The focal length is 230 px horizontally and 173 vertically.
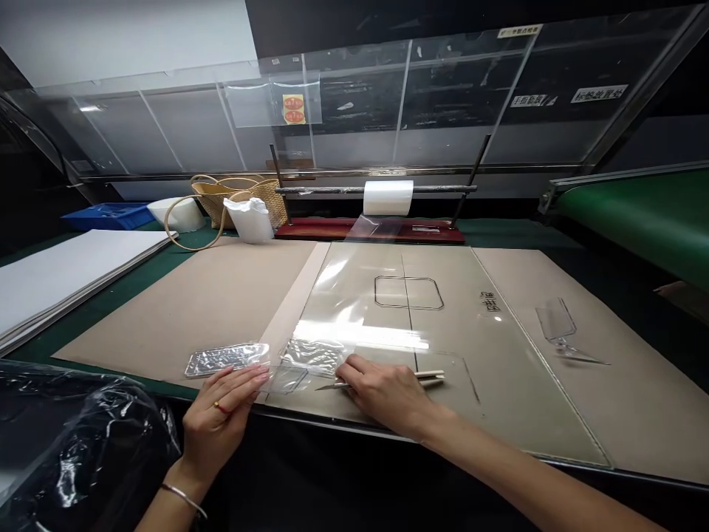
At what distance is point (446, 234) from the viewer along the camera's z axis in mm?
660

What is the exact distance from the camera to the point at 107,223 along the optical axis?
2.303 ft

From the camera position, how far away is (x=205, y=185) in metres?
0.66

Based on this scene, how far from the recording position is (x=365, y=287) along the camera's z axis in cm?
47.2

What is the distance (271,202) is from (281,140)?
213 mm

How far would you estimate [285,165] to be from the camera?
0.67 meters

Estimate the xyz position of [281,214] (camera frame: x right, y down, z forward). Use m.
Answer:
(-0.218, -0.203, 0.674)

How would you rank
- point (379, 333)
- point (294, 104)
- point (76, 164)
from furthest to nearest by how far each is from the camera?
point (76, 164) → point (294, 104) → point (379, 333)

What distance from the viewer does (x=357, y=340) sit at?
360mm

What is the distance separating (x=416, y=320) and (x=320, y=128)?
634mm

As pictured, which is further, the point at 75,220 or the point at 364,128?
the point at 75,220

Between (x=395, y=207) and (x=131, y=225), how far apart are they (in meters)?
0.89

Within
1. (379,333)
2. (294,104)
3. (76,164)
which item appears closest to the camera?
(379,333)

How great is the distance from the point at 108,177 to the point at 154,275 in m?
0.69

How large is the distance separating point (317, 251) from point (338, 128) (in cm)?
41.1

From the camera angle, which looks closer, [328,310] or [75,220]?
[328,310]

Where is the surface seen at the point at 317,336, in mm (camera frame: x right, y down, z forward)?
(-60, 145, 361)

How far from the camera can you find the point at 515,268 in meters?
0.56

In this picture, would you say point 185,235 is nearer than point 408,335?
No

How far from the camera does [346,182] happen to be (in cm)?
68.6

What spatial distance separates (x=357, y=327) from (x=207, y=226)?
69.1 centimetres

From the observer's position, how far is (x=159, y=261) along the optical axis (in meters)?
0.55

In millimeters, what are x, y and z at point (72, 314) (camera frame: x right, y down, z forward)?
(-566, 130, 398)
